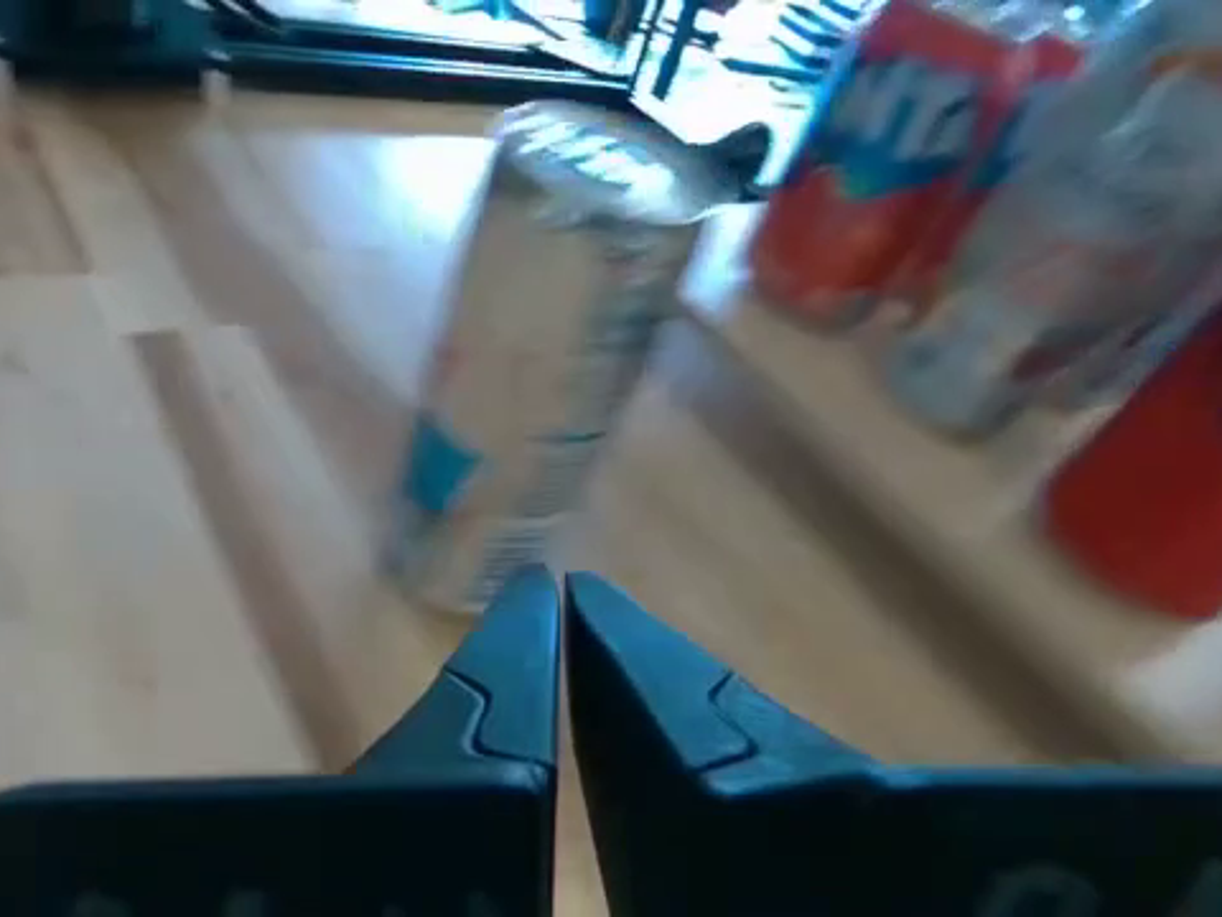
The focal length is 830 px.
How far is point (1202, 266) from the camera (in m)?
0.30
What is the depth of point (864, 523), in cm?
34.0
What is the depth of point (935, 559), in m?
0.28
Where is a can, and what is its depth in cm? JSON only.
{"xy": [927, 77], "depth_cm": 28.5}
